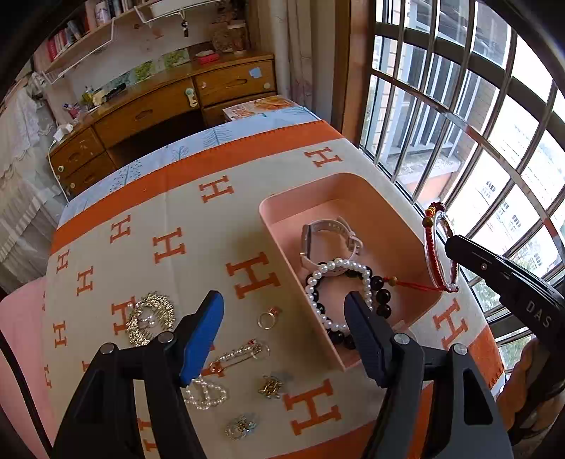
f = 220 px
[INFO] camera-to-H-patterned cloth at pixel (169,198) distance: 30.3 cm
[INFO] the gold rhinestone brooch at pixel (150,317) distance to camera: 20.5 cm
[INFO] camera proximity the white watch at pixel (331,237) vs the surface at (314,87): The white watch at pixel (331,237)
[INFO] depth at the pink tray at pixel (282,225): 25.8 cm
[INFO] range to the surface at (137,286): 22.7 cm
